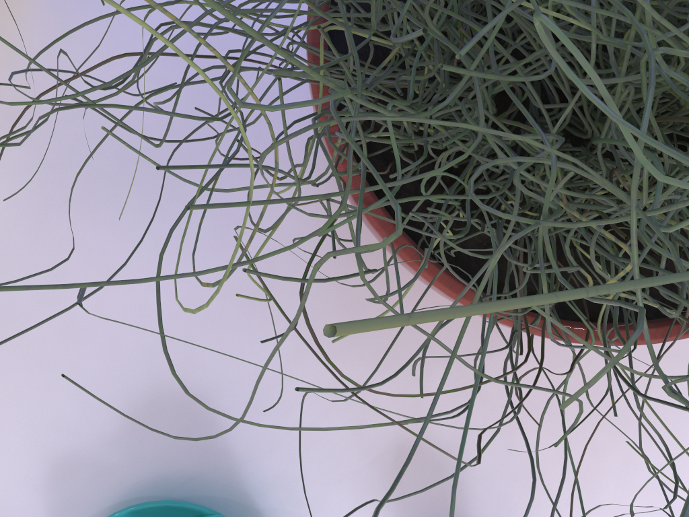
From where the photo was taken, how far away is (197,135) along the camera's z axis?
33cm

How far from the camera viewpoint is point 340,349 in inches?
13.0

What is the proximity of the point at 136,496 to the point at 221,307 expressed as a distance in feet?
0.38

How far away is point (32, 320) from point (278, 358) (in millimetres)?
138

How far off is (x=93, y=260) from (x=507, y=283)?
235 mm

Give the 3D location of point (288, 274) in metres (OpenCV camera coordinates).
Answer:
(-0.03, 0.01, 0.33)

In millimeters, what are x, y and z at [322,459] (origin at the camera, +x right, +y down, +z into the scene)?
(-12, 112, 332)

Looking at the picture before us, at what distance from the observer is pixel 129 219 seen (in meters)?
0.33

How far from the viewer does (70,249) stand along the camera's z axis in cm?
33

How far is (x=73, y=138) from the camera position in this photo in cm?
33

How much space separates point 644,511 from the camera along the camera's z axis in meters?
0.33

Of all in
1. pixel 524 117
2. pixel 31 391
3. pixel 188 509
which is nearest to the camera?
pixel 524 117

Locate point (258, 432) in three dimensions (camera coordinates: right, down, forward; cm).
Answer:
(-5, 10, 33)

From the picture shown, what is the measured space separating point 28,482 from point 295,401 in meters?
0.15

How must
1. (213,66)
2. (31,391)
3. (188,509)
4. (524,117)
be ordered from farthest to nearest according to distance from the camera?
1. (31,391)
2. (188,509)
3. (524,117)
4. (213,66)

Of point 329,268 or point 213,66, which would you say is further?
point 329,268

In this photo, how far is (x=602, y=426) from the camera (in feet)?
1.09

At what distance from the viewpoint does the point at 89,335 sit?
33 centimetres

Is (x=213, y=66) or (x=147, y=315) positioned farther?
(x=147, y=315)

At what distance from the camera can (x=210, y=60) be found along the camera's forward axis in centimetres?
33

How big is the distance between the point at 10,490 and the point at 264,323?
0.17 m

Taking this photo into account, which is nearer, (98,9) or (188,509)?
(188,509)

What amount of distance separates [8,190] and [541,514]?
0.35 m
